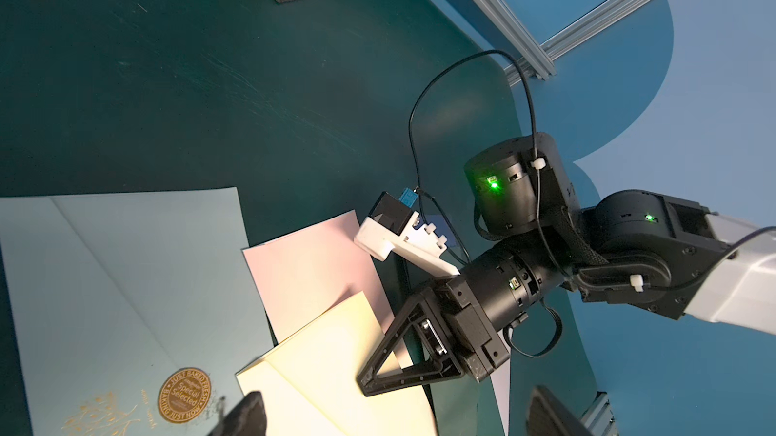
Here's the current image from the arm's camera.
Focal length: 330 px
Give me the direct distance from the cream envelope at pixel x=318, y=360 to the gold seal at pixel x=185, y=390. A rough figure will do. 3 in
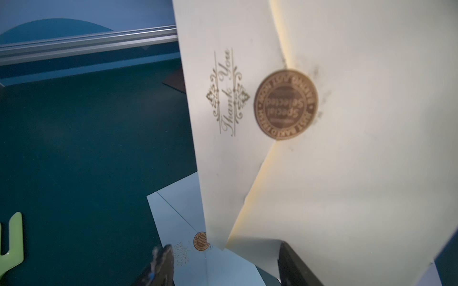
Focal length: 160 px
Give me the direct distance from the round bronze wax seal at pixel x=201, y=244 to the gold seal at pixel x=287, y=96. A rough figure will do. 10 in
